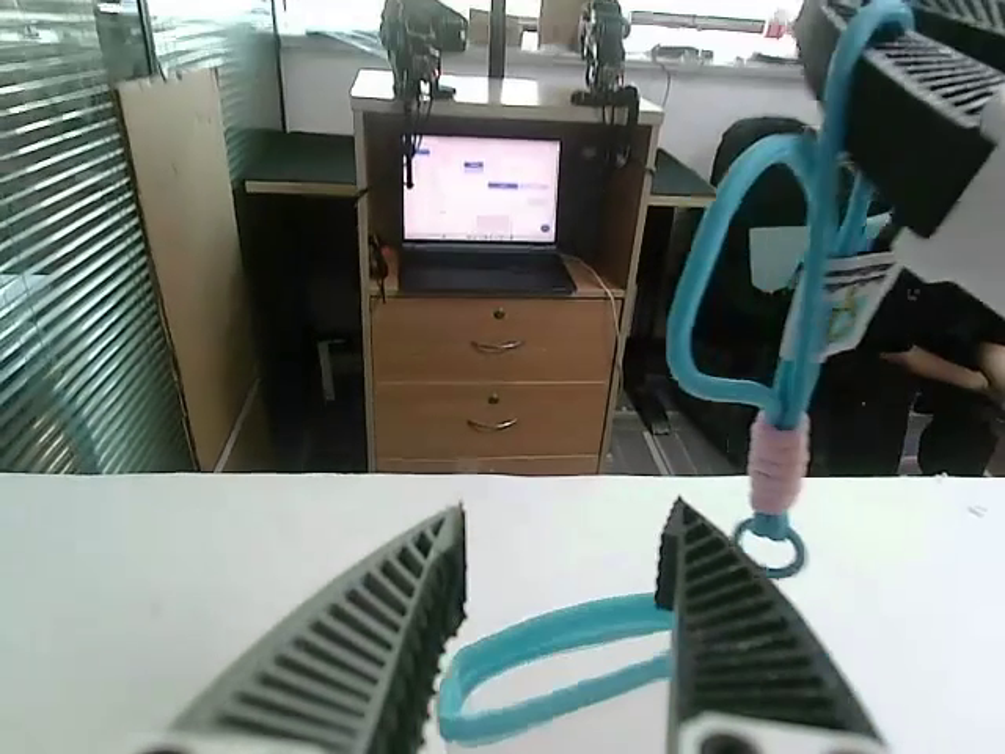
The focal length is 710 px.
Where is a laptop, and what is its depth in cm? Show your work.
Position in the image: (479, 204)
Opposite edges: (486, 294), (490, 139)
Apparent size = sqrt((490 - 486)^2 + (294 - 139)^2) = 155 px
Actual size ≈ 39.6 cm
Depth = focal length * actual size / apparent size = 710 * 39.6 / 155 = 181.4 cm
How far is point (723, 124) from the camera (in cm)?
250.5
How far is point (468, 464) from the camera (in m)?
1.957
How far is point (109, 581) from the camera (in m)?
0.594
